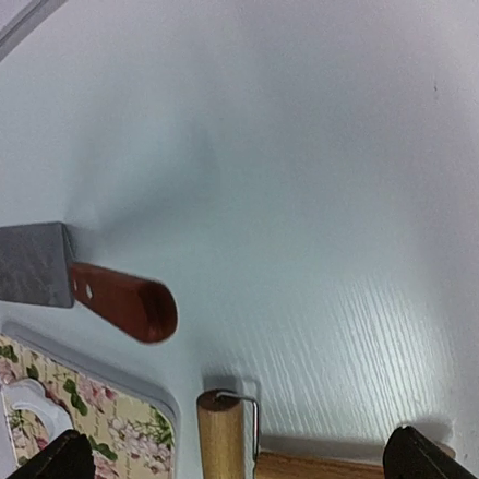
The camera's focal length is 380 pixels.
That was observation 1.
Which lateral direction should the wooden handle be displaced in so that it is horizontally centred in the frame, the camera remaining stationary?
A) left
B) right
B
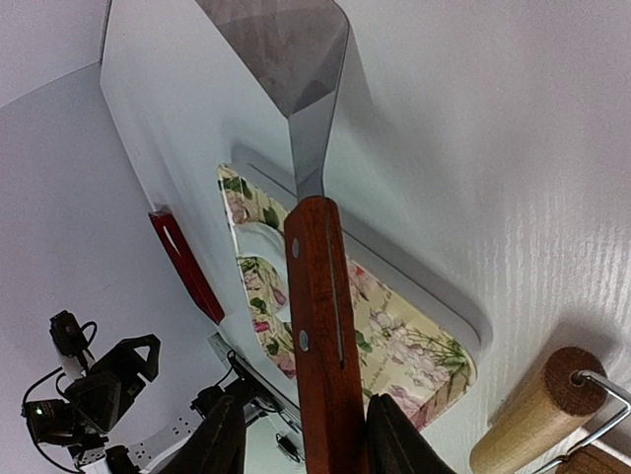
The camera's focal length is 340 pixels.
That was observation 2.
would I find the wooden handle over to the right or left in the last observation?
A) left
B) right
B
